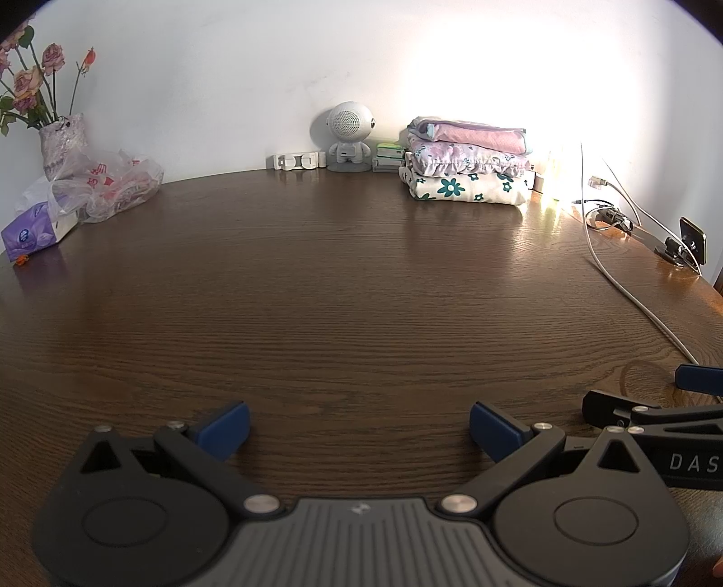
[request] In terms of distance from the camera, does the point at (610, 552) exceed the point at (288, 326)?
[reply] No.
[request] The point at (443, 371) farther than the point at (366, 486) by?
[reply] About 0.054 m.
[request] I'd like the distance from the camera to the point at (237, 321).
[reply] About 0.219 m.
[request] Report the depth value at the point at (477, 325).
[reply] About 0.218 m.
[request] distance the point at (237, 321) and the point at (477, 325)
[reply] About 0.162 m.
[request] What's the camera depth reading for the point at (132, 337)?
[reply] About 0.205 m.
